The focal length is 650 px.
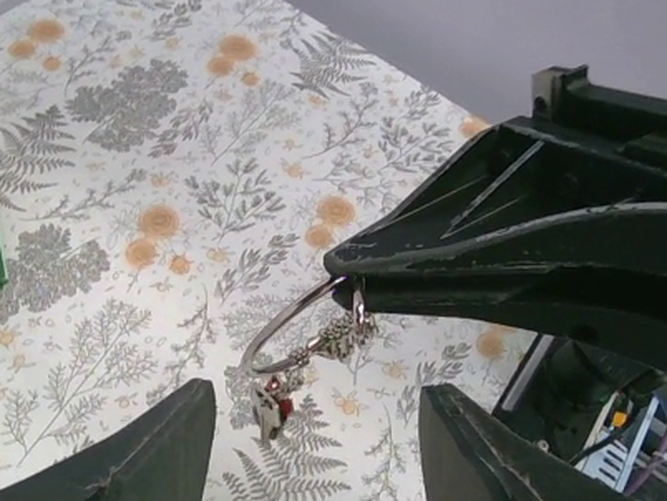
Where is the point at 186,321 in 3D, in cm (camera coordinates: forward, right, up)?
(58.4, -13.4, -6.5)

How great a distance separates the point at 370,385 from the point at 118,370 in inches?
8.76

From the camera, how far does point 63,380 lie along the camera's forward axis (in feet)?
1.741

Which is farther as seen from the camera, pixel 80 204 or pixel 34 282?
pixel 80 204

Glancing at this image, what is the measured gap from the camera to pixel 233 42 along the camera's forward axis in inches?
32.13

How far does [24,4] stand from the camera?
0.788 m

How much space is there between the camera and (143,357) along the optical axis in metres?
0.556

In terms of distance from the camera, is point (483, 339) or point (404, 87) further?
point (404, 87)

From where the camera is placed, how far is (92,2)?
810mm

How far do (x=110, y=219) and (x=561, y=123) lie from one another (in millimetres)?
507

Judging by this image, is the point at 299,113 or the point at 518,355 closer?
the point at 518,355

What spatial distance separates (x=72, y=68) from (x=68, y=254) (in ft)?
0.833

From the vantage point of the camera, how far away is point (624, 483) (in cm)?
56.9

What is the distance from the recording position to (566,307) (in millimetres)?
193

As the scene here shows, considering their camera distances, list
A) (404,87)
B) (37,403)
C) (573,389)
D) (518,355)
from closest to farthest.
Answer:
(37,403)
(573,389)
(518,355)
(404,87)

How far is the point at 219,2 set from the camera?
856 mm

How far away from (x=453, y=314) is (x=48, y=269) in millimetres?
485

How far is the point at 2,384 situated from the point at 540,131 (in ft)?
1.581

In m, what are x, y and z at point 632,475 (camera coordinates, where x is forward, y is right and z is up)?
(0.577, 0.277, -0.208)

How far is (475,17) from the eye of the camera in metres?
0.801

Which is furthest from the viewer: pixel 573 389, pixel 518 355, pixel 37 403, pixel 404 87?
pixel 404 87

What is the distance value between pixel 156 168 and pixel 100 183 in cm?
5.9

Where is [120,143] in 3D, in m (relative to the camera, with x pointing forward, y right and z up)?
(0.691, -0.225, 0.112)
